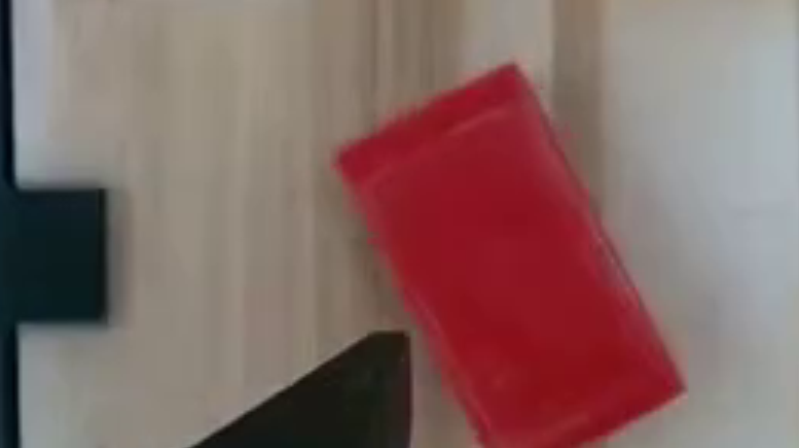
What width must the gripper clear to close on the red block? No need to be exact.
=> 0.03 metres wide.
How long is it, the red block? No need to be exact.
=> Probably 0.06 metres.
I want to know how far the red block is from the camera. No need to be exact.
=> 0.16 metres from the camera.
